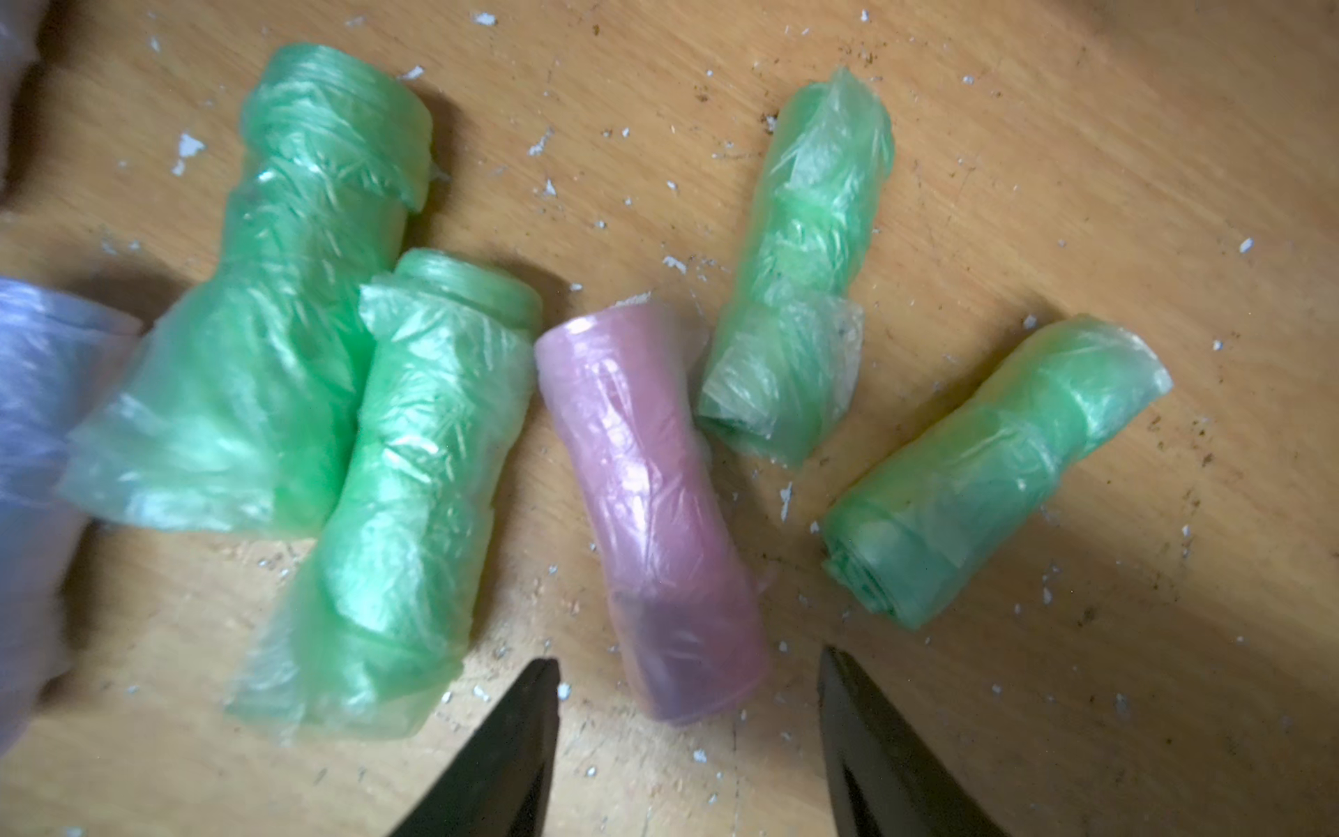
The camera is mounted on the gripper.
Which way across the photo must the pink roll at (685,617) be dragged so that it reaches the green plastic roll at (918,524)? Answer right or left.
right

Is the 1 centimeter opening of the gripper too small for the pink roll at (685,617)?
yes

